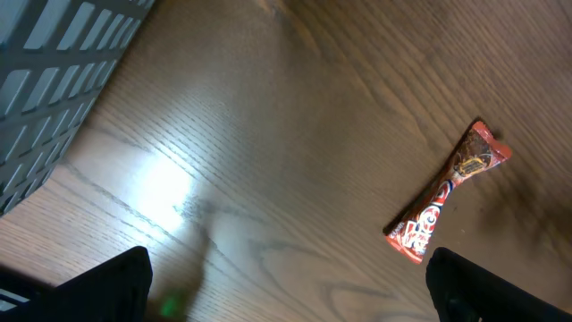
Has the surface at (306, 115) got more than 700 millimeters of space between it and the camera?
no
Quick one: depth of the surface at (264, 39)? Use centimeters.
That's 28.1 centimeters.
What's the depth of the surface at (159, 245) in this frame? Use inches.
Around 13.1 inches.
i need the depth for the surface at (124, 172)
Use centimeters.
Approximately 30.1 centimeters.
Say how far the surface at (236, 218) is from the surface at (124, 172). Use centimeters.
That's roughly 12.8 centimeters.
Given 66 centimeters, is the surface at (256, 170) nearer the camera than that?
yes
